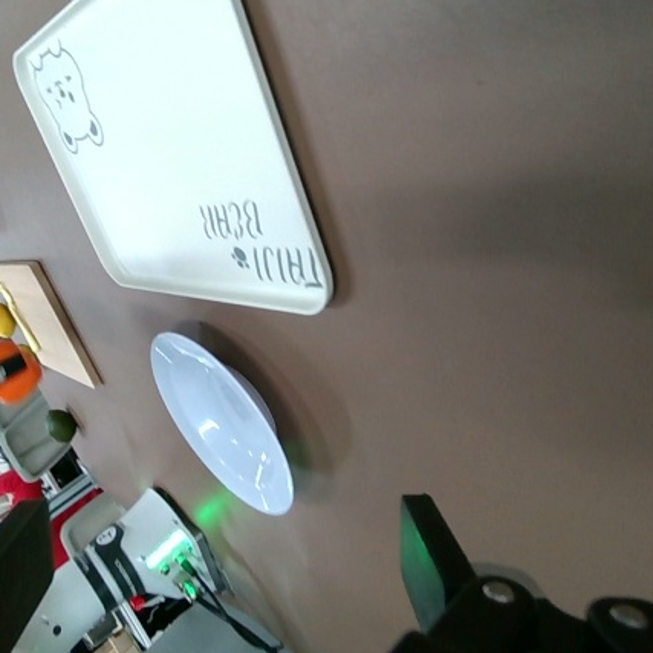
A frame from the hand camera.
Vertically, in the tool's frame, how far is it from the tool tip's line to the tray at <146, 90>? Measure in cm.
17.9cm up
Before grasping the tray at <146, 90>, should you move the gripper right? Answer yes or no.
No
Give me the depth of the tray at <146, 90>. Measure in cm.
46.4cm
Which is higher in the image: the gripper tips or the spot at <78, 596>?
The gripper tips
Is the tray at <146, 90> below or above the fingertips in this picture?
Above
